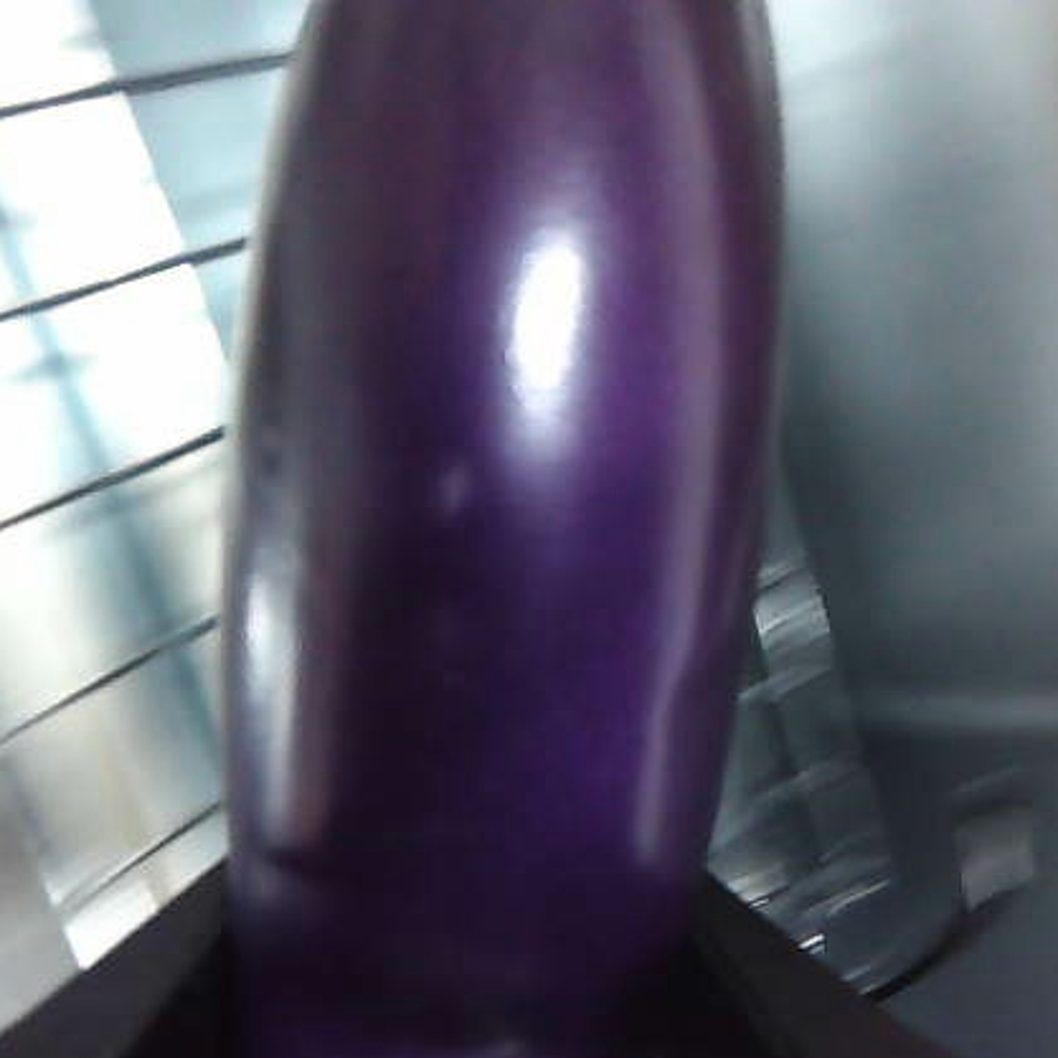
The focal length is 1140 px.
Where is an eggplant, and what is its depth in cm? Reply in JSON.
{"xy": [511, 315], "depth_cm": 6.9}
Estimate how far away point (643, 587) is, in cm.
7.5
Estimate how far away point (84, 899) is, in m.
0.23
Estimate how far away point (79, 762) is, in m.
0.23
